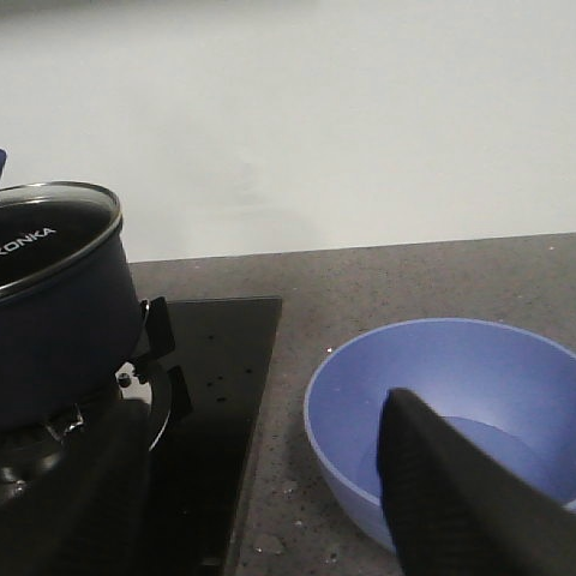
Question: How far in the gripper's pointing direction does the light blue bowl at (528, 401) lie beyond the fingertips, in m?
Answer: Estimated 0.188m.

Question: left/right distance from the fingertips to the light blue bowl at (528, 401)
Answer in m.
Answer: From here, 0.150m to the right.

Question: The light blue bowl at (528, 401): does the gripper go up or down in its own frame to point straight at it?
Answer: It's down in the gripper's frame.

